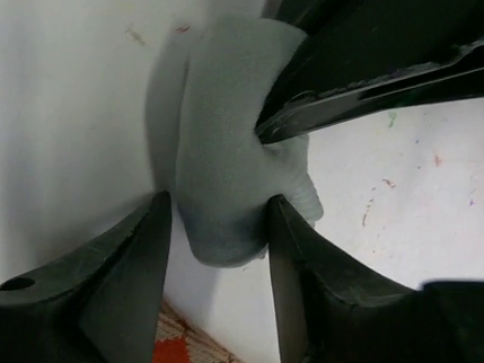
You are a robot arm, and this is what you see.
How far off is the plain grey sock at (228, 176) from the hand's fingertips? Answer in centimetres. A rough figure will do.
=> 2
